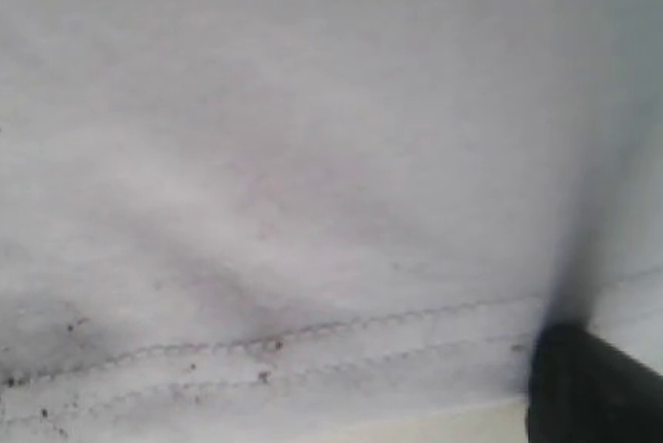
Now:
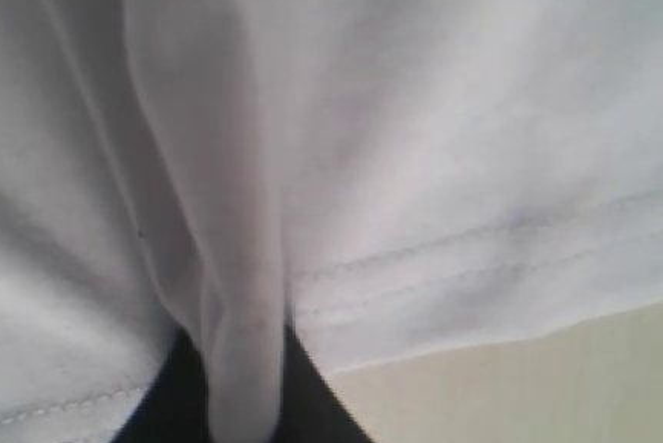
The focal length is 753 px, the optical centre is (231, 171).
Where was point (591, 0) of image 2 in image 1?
out of view
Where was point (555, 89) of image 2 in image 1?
out of view
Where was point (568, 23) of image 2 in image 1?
out of view
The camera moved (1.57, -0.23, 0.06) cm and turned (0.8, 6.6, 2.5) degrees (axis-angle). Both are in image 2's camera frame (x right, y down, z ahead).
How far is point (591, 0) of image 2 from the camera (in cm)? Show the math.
Match in image 1: out of view, so can't triangulate
Estimated depth ≈ 11.3 cm
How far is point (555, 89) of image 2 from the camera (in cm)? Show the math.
Match in image 1: out of view, so can't triangulate
Estimated depth ≈ 11.9 cm
